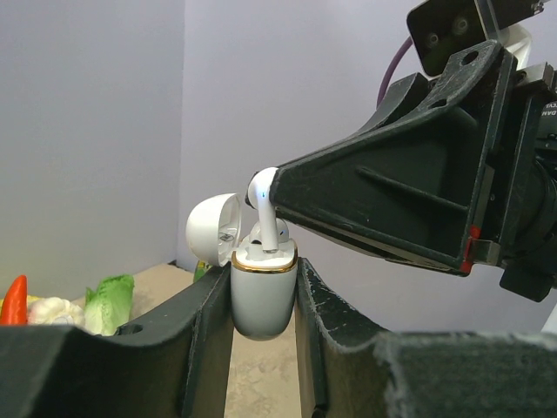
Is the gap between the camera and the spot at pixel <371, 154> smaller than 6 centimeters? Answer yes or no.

no

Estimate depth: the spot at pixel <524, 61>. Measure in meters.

Estimated at 0.170 meters.

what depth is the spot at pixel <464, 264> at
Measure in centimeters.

Maybe 13.6 centimeters.

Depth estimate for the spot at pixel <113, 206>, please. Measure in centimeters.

The depth is 74.2 centimeters.

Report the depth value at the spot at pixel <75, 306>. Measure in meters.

Around 0.490 meters.

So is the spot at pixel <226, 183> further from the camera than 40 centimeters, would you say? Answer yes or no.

yes

